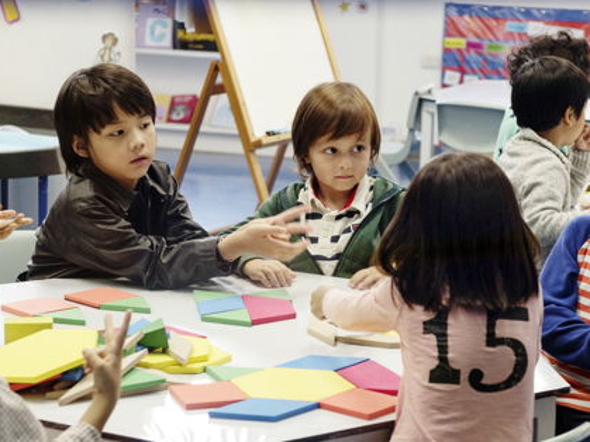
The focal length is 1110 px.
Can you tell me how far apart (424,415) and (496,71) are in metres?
6.20

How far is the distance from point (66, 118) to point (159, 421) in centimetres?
93

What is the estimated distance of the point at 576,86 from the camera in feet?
8.82

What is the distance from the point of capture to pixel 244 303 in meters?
2.12

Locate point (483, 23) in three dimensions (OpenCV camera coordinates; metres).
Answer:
(1.28, -1.34, 7.53)

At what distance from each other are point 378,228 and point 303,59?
9.29 ft

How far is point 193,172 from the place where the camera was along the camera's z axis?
740cm

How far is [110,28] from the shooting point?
6517 millimetres

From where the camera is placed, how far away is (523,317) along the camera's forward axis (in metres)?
1.64

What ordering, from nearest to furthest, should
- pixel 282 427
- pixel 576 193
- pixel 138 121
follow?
pixel 282 427
pixel 138 121
pixel 576 193

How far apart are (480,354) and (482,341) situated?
2cm

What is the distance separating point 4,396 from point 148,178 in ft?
3.61

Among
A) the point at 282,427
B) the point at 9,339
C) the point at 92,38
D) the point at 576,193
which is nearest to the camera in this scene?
the point at 282,427

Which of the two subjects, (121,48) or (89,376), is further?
(121,48)

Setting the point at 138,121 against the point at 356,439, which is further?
the point at 138,121

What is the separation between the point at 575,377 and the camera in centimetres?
210

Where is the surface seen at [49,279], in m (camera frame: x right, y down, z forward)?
(-0.50, 0.12, 2.28)

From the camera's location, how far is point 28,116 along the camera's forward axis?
5.25 metres

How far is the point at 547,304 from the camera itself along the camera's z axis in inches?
82.8

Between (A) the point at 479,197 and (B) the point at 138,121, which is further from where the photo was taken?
(B) the point at 138,121

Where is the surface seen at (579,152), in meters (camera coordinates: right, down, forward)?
(0.75, -0.18, 2.92)

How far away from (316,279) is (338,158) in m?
0.27

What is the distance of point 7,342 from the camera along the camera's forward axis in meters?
1.86
